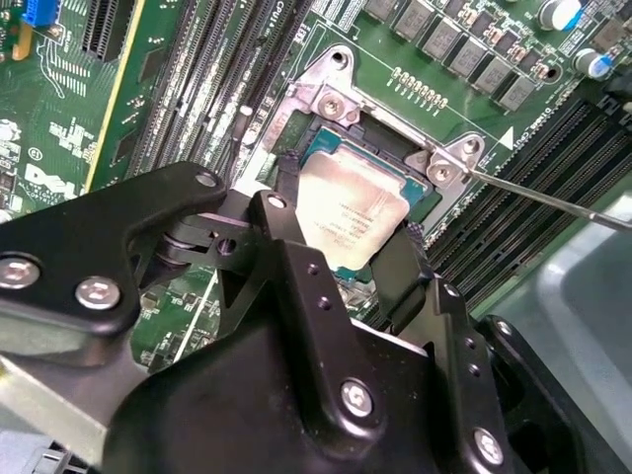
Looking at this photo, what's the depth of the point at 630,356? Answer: 0.13 meters
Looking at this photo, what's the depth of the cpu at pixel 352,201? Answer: 0.14 meters
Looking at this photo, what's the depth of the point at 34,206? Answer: 0.16 meters
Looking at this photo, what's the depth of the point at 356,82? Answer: 0.13 meters
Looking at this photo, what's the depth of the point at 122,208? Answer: 0.08 meters
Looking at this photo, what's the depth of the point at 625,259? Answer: 0.14 meters
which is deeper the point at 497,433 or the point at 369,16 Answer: The point at 369,16
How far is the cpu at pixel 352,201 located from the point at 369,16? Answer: 0.06 meters
